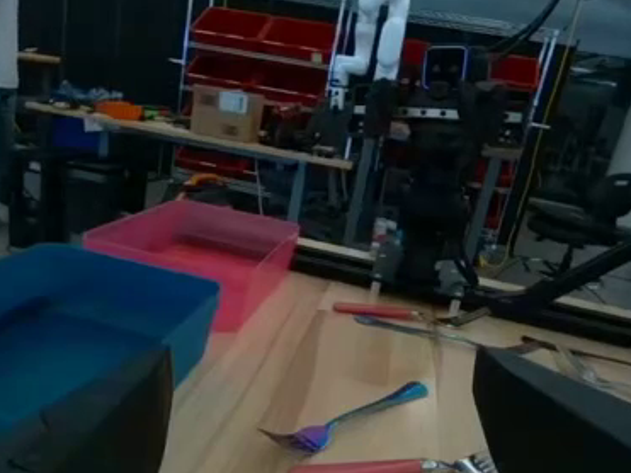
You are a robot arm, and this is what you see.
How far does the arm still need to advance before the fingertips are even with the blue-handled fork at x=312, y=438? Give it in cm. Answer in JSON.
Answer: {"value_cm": 24.4}
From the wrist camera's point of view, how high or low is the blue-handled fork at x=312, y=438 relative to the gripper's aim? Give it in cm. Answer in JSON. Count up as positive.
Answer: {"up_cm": -19.1}
